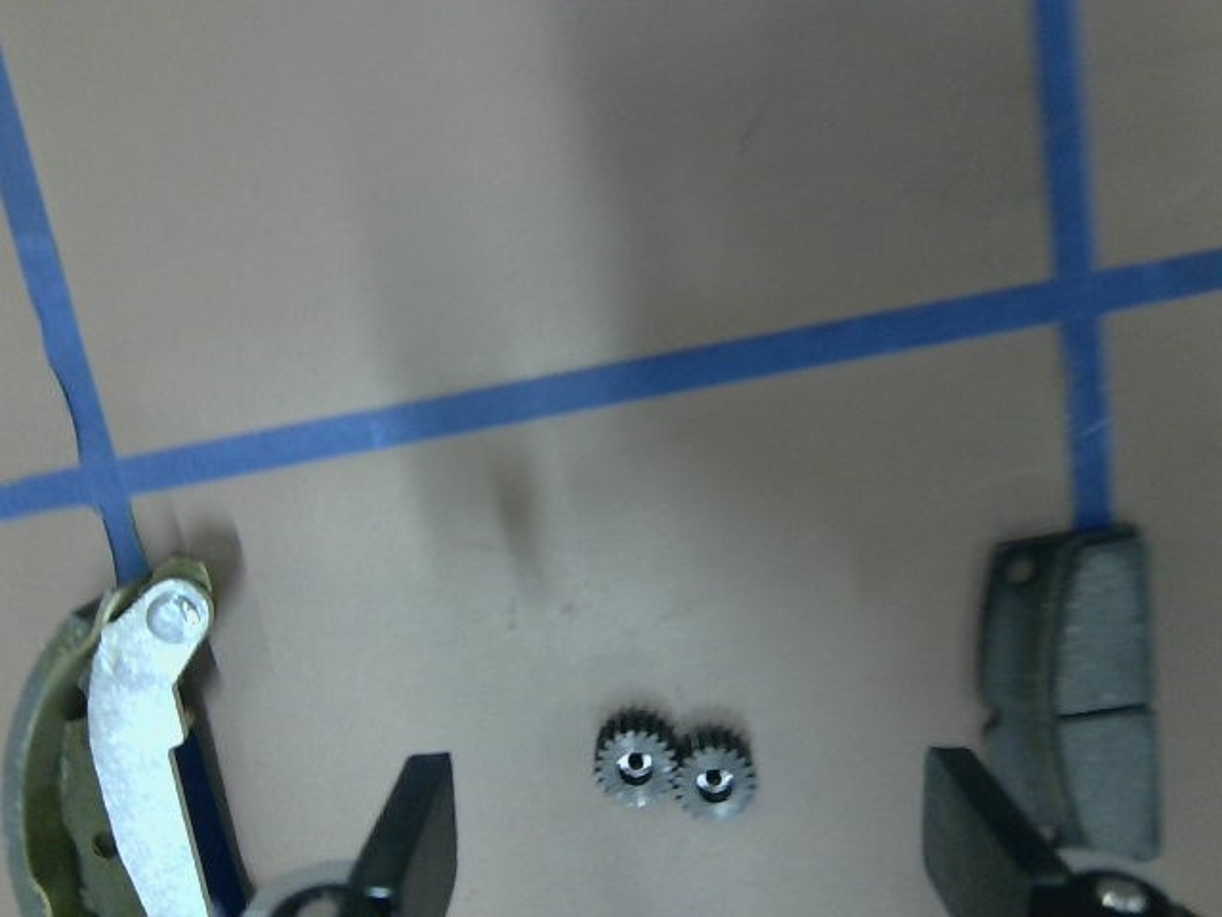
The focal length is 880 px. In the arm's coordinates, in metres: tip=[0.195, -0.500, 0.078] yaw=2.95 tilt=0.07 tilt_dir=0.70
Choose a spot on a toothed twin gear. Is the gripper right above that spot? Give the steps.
Toothed twin gear: pixel (665, 767)
Where the gripper would land: (677, 650)
Gap right in the picture ≈ -0.003 m
Gap up in the picture ≈ -0.029 m
Picture right, in the arm's axes = (cos(yaw), sin(yaw)) = (cos(2.95), sin(2.95)) = (-0.982, 0.190)
Picture up, in the arm's axes = (-sin(yaw), cos(yaw)) = (-0.190, -0.982)
Move = gap right · picture right + gap up · picture up = -0.003 · (-0.982, 0.190) + (-0.029) · (-0.190, -0.982) = (0.008, 0.028) m
New position = tip + move = (0.195, -0.500) + (0.008, 0.028) = (0.203, -0.472) m
Distance to move = √(0.008² + 0.028²) = 0.029 m
Lined up (within 0.02 m)? 0.029 ≥ 0.02, so no
